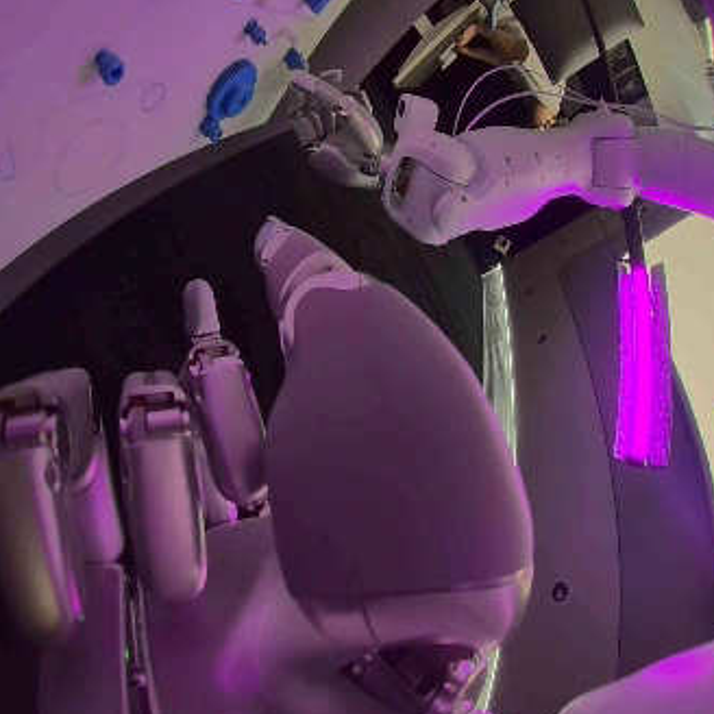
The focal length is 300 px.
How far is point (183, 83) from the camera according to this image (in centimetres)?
17.2

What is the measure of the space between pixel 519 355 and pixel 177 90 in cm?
227.2

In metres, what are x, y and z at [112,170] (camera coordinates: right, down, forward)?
(-0.202, -0.131, 0.170)

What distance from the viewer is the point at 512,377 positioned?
193.1 centimetres

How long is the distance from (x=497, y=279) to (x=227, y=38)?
295.4 centimetres

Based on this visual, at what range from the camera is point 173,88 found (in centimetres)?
16.5

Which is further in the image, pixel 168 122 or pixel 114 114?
pixel 168 122

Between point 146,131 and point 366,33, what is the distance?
41.4 centimetres

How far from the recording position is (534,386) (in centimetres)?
175.3

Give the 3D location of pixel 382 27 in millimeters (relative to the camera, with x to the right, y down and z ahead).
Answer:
(75, -469, 406)

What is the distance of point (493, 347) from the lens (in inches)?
86.30

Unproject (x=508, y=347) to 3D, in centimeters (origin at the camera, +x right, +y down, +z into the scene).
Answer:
(115.3, -5.1, 212.6)

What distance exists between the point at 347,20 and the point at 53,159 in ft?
1.276

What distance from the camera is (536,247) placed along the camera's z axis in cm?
255.7

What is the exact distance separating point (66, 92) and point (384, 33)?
0.572 m

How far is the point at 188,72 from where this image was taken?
0.545ft

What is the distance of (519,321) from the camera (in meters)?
2.213

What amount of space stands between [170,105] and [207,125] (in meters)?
0.067

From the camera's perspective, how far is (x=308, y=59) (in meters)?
0.336
